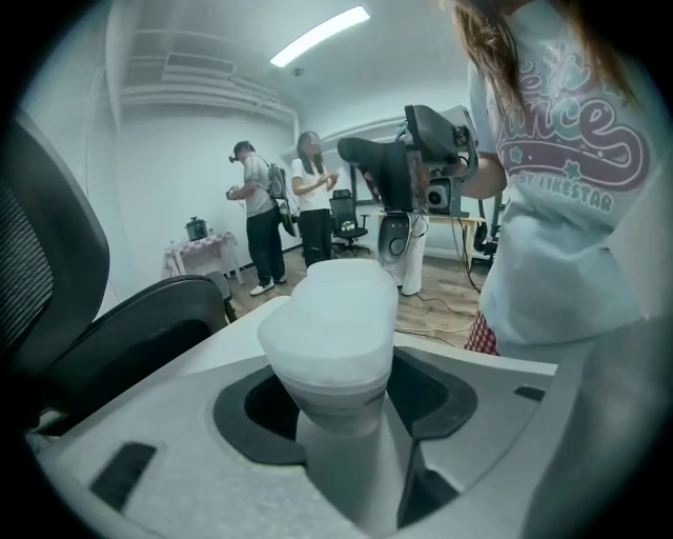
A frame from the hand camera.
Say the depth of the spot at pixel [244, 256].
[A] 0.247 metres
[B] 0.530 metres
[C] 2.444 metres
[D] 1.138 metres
[C]
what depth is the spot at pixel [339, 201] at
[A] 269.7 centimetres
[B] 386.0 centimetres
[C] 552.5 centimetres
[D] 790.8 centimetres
[A]
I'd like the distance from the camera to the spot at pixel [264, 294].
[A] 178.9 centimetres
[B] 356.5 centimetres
[A]
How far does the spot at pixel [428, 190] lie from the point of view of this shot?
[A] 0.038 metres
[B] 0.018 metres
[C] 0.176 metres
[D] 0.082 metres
[C]
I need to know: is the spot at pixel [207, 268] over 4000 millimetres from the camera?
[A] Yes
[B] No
[B]
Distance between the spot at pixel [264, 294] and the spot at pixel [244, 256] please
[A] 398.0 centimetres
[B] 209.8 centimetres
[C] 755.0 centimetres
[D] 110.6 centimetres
[D]
